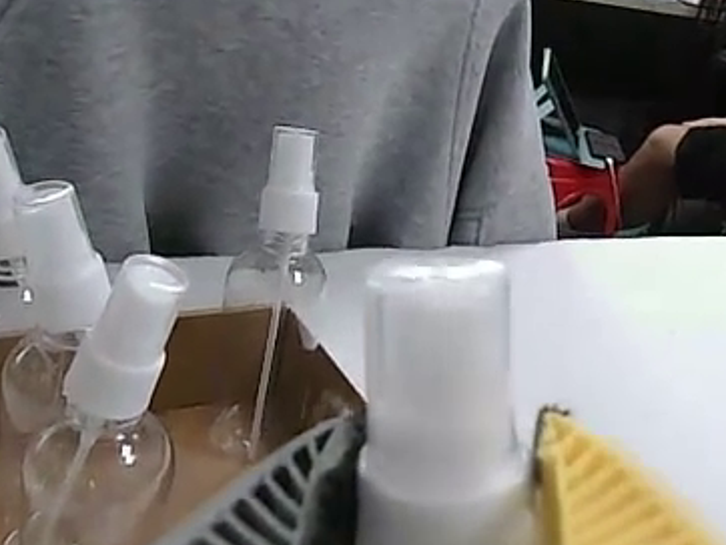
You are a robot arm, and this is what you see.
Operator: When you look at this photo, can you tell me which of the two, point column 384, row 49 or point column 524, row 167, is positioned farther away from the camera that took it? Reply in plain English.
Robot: Point column 524, row 167 is more distant.
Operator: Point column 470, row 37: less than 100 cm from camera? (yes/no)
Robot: Yes.
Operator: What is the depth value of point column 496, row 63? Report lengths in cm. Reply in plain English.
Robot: Depth: 61.4 cm.
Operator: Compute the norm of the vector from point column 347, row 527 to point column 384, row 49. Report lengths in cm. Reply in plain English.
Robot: Close to 48.1 cm.
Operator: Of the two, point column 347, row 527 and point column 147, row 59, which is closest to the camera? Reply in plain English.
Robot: Point column 347, row 527, by the look of it.
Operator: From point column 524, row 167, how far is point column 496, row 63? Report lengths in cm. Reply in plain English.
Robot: About 9.3 cm, straight-line.
